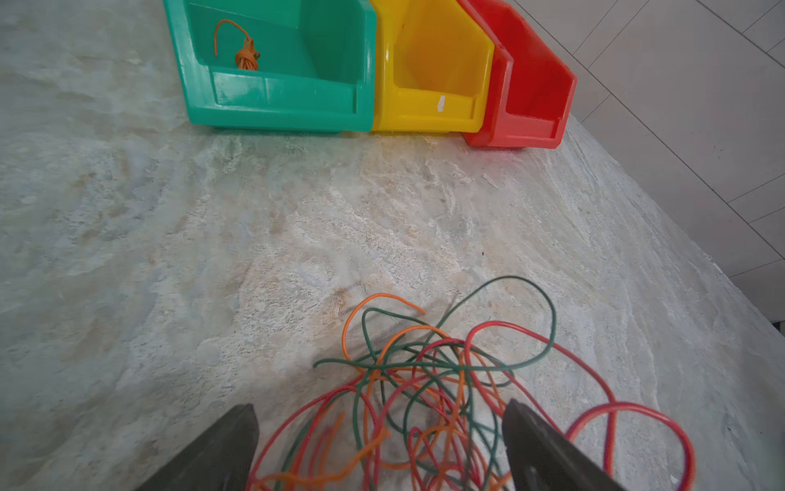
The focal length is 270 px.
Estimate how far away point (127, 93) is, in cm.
17.8
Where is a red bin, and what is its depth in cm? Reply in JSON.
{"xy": [532, 82], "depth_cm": 32.3}
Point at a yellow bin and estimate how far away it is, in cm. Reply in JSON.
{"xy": [434, 50], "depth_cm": 29.0}
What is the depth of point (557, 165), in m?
0.359
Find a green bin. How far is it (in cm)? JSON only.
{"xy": [309, 91], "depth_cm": 18.2}
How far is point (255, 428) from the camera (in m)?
0.093
